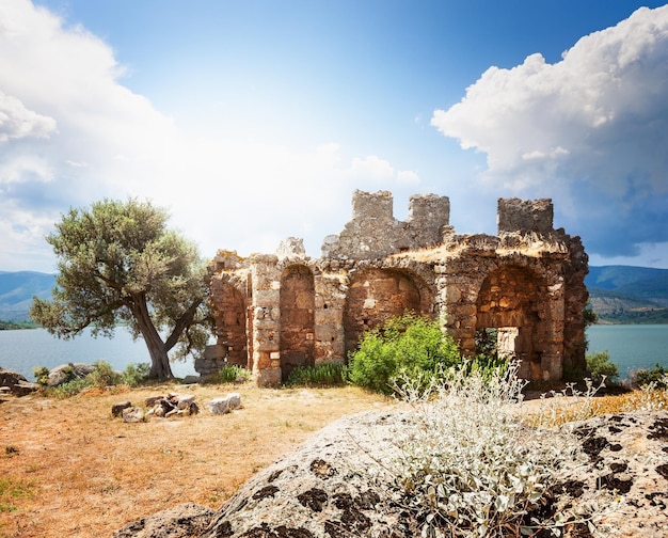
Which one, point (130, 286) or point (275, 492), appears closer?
point (275, 492)

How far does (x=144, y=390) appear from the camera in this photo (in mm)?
13430

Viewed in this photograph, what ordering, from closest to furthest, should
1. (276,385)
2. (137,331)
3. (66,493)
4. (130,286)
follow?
1. (66,493)
2. (276,385)
3. (130,286)
4. (137,331)

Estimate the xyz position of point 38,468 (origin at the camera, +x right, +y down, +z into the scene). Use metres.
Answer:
(-5.01, 3.38, 6.48)

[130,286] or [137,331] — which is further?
[137,331]

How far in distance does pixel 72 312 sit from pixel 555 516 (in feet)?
61.0

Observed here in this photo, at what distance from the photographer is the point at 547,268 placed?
13.6 m

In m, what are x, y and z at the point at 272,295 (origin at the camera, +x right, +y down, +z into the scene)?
(-2.14, 0.91, 13.28)

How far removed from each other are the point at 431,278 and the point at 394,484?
38.2 ft

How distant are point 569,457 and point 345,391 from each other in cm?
991

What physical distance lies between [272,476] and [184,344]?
19582mm

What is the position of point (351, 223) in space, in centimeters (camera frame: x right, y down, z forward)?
(80, -207, 1744)

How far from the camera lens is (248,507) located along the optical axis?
219cm

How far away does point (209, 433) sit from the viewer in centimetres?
809

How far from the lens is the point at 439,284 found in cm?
1307

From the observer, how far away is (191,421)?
29.9 feet

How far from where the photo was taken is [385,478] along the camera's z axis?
92.4 inches

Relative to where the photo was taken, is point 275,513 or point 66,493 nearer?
point 275,513

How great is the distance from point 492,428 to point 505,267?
41.5 ft

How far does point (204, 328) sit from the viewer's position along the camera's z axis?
19.6 m

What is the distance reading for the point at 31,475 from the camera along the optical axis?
617 cm

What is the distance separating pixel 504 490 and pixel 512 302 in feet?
44.4

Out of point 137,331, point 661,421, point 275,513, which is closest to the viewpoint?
point 275,513
